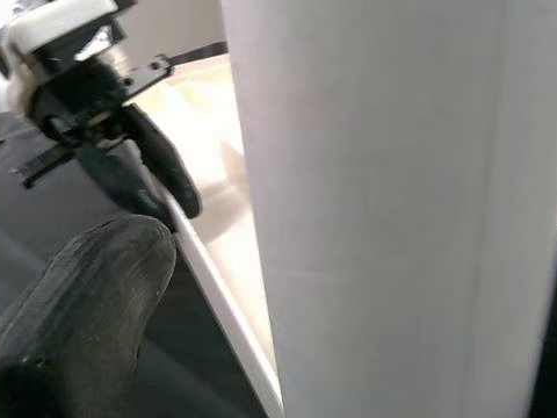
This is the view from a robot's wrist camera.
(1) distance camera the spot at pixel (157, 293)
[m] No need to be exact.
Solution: Around 0.09 metres.
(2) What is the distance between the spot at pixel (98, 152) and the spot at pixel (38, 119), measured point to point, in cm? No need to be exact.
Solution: Around 3 centimetres.
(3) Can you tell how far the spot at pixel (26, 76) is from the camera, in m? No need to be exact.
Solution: Around 0.21 metres.
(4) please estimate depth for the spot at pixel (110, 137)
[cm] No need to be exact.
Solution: Around 26 centimetres.
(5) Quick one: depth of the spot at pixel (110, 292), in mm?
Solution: Around 70 millimetres.
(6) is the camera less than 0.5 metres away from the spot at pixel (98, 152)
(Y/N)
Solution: Y.
